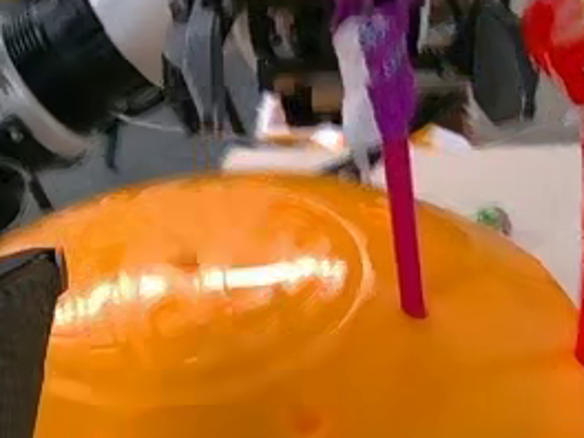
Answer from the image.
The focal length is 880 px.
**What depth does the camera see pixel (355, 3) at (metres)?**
0.127 m.

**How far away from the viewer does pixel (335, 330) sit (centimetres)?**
14.3 cm.

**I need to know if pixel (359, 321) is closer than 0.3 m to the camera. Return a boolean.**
True

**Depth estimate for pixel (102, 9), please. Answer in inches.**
13.1 in.

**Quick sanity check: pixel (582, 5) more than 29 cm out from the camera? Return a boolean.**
False

